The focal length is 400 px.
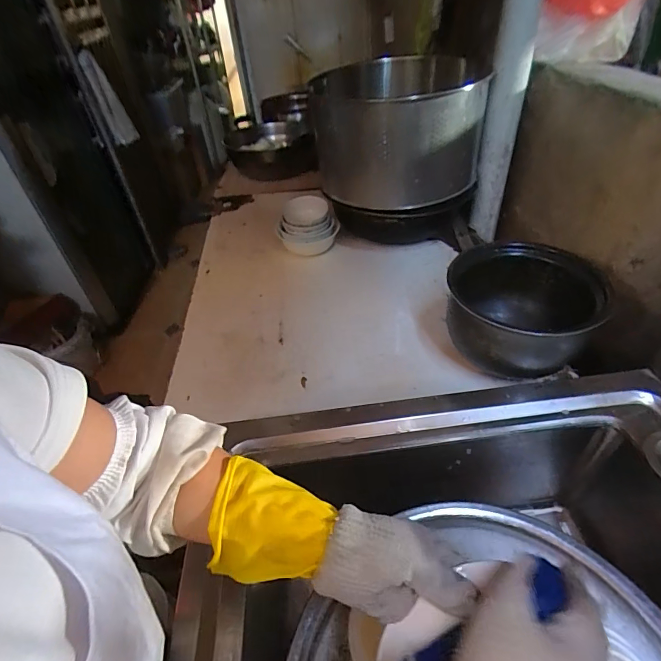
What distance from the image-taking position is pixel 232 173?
1.49m

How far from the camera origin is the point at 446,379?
2.244ft

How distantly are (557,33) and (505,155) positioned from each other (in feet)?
0.81

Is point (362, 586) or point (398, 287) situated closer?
point (362, 586)

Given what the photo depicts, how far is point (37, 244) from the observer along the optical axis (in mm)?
1675

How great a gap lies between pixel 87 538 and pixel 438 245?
952 millimetres

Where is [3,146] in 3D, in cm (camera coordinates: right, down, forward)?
(-118.6, -66.8, 144.1)

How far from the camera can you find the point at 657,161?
60.9cm

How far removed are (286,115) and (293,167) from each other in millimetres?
315

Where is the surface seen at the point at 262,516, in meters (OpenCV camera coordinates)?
(-0.056, 0.156, 0.331)

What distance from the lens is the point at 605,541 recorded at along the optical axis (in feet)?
2.15

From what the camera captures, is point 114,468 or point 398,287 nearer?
point 114,468

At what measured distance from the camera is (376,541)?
0.31 metres

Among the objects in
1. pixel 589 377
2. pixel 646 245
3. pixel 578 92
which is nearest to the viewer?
pixel 589 377

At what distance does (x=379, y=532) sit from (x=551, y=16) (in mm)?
1019

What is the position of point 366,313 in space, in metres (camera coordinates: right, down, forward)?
(0.076, -0.037, 0.842)

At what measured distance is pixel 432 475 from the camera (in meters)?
0.61

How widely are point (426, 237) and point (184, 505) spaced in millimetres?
839

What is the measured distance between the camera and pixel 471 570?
32.7 centimetres

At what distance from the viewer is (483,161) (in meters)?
0.96

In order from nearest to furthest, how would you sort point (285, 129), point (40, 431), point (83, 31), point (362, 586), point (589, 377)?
1. point (40, 431)
2. point (362, 586)
3. point (589, 377)
4. point (285, 129)
5. point (83, 31)

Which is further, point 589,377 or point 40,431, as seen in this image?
point 589,377

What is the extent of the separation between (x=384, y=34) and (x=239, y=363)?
1864mm
